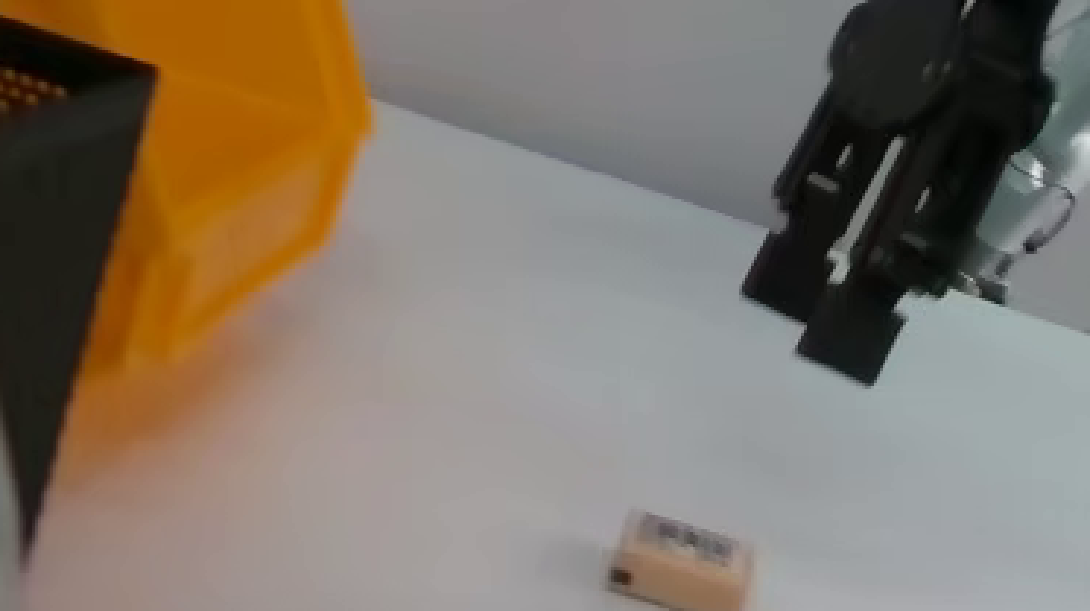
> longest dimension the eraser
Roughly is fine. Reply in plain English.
The overall length of the eraser works out to 0.03 m.
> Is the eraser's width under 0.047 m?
yes
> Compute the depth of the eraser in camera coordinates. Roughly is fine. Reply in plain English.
The eraser lies at roughly 0.41 m from the camera.
